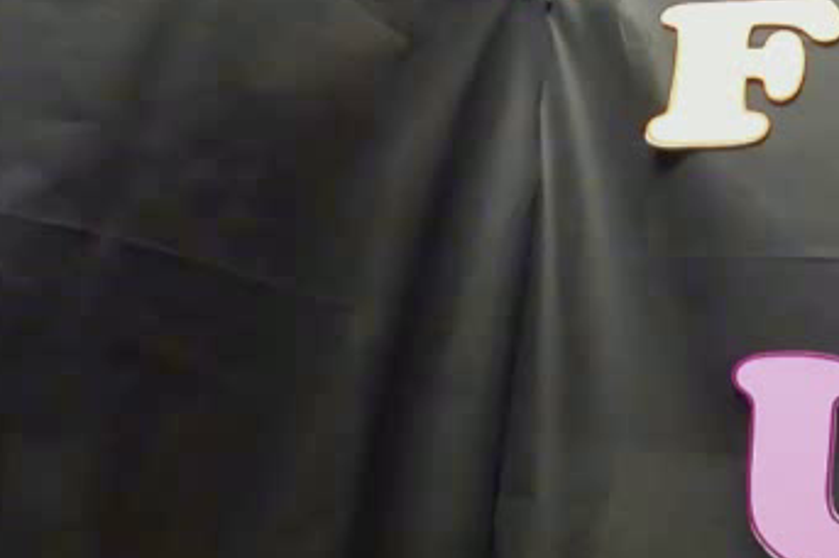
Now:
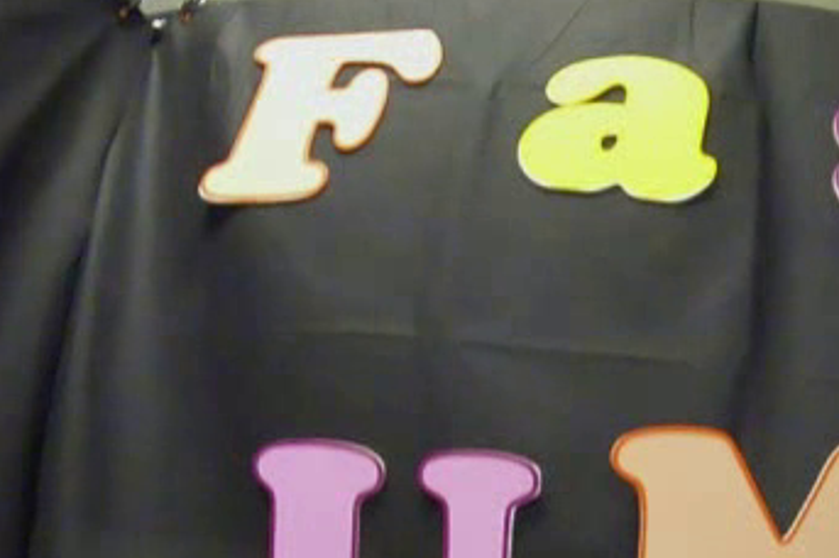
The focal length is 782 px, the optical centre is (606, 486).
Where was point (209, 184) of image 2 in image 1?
[654, 132]
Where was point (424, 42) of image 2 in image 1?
[823, 7]
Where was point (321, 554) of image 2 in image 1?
[799, 454]
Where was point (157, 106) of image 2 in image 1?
[572, 66]
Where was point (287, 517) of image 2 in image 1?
[766, 422]
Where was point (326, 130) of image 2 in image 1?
[756, 84]
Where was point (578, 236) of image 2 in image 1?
out of view
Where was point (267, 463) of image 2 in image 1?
[747, 374]
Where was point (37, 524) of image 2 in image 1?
[514, 437]
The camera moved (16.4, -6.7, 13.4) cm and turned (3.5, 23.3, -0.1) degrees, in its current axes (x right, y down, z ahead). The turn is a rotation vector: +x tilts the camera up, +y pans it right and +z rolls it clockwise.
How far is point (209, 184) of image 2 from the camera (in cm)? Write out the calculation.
In image 1: (654, 132)
Lens distortion: too large to triangulate
Depth ≈ 83.7 cm
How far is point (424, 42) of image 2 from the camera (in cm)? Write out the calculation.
In image 1: (823, 7)
Lens distortion: too large to triangulate
Depth ≈ 88.1 cm
